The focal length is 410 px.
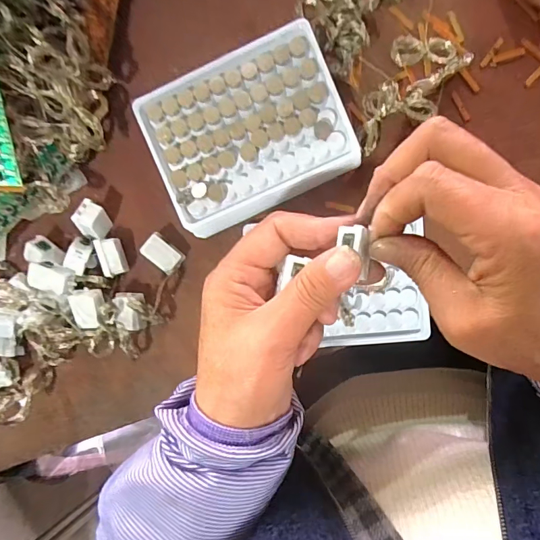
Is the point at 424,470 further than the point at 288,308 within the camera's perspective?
Yes

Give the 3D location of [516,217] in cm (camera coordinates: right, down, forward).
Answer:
(9.9, -2.1, 15.7)

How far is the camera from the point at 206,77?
30.5 cm

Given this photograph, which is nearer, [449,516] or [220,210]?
[449,516]

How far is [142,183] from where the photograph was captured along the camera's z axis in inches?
13.50

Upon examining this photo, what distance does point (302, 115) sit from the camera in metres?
0.290

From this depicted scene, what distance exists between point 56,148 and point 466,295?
0.969 feet

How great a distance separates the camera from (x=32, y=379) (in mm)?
325

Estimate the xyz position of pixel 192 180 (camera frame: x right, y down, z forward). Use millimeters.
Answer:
(-50, -57, 304)

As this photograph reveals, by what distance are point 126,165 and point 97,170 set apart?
0.89 inches

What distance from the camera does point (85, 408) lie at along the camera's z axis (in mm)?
337

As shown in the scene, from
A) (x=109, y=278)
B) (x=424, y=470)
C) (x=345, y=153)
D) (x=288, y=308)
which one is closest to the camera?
(x=288, y=308)

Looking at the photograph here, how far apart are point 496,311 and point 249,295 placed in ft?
0.404

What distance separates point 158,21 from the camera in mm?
358

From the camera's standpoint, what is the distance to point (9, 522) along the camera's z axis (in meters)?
1.194

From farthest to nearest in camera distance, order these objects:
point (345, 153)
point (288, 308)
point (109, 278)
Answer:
point (109, 278), point (345, 153), point (288, 308)

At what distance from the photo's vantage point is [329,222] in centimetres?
22.0

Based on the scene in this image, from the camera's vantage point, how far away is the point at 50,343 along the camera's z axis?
324 millimetres

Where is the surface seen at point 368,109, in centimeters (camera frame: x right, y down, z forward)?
(7.3, -11.2, 30.9)

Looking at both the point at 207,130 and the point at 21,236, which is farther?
the point at 21,236

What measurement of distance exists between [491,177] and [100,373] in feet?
1.003

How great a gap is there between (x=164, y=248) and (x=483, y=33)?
273 millimetres

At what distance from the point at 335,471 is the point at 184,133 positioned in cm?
26.2
